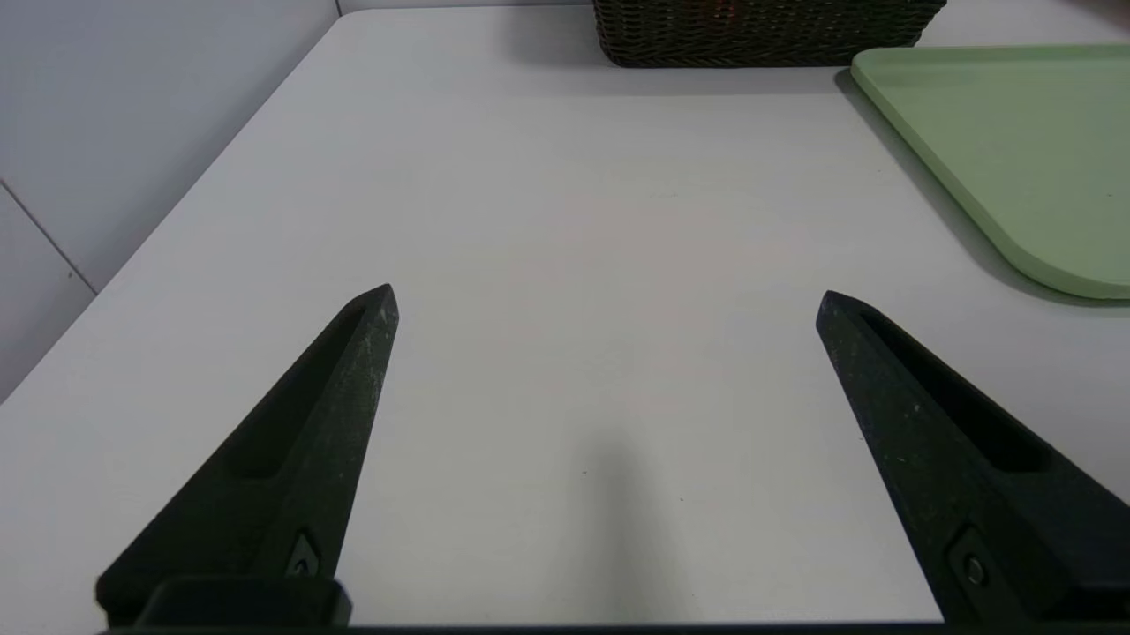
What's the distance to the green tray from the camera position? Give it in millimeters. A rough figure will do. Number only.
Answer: 339
